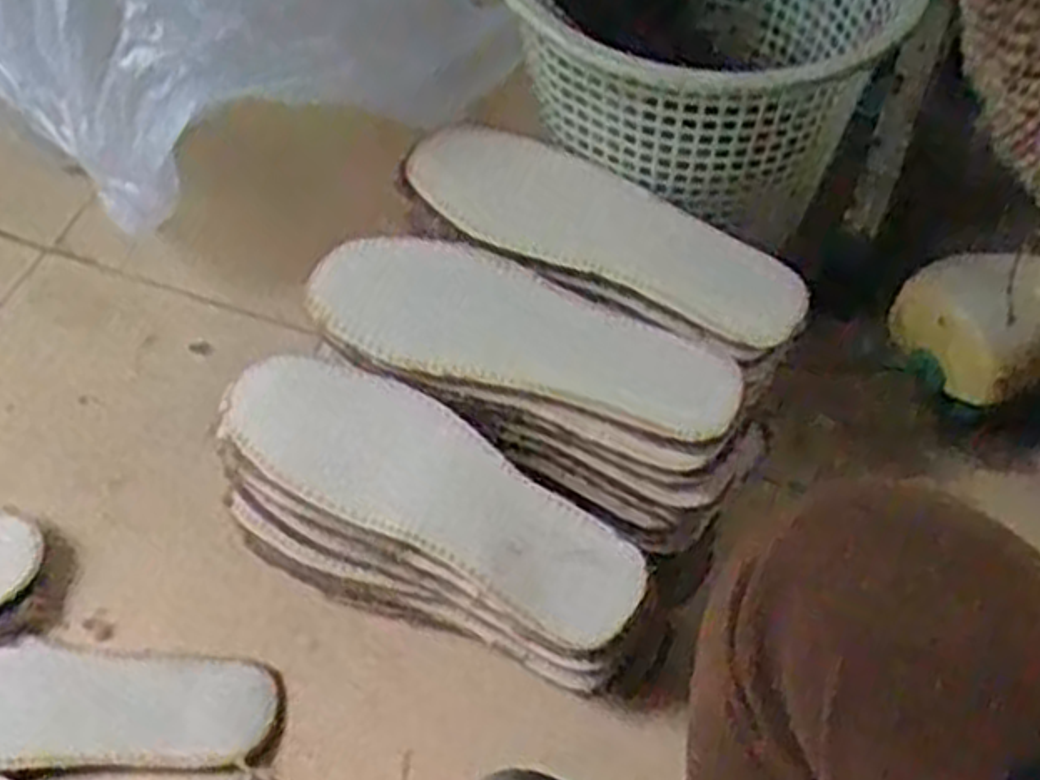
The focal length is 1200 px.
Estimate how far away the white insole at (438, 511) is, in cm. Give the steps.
Edge pixels: (238, 376), (639, 604)
Physical span ~ 23.3 cm
Span in the image = sqrt((639 - 238)**2 + (604 - 376)**2) = 461 px
Depth = focal length * physical span / span in the image = 1200 * 23.3 / 461 = 60.7 cm
